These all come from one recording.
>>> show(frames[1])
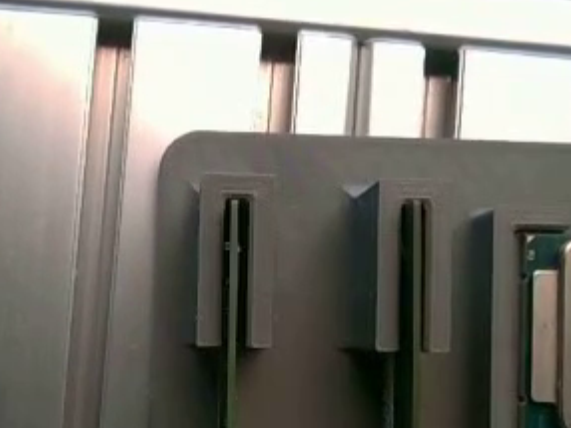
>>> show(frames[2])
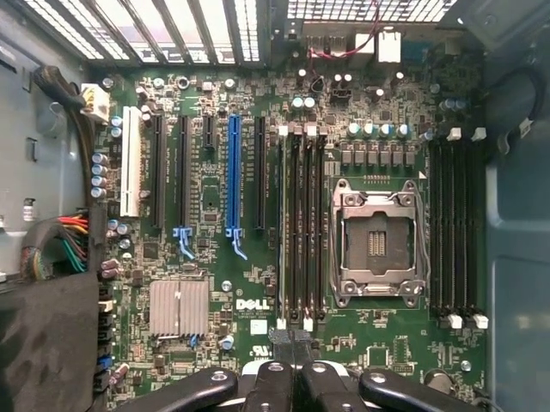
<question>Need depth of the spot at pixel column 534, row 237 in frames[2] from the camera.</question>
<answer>approx. 23.0 centimeters</answer>
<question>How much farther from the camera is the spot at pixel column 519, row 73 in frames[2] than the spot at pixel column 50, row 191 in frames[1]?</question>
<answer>5.2 centimeters</answer>
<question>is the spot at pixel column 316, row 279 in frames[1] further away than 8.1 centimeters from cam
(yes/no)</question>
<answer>yes</answer>
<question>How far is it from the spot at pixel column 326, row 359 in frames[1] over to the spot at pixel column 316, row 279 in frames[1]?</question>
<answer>approx. 1.9 centimeters</answer>
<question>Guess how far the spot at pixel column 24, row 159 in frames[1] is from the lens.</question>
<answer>approx. 18.6 centimeters</answer>
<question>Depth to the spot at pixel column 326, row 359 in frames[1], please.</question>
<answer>approx. 18.1 centimeters</answer>
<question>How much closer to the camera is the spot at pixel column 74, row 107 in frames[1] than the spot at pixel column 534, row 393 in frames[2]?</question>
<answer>4.0 centimeters</answer>
